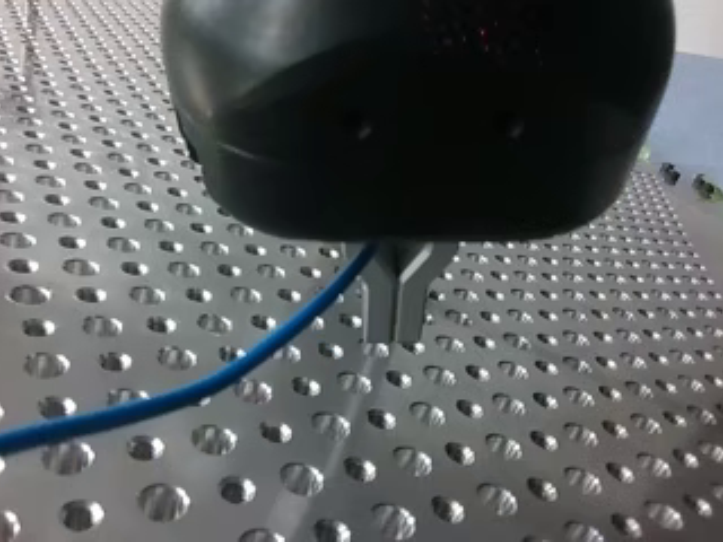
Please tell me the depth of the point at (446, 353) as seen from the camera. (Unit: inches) 8.0
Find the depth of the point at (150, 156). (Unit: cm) 27.3
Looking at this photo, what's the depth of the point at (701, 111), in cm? 82.7
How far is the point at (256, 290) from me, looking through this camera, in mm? 202
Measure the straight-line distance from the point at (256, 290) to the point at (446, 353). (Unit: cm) 5.9
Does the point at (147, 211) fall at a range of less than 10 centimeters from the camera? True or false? False
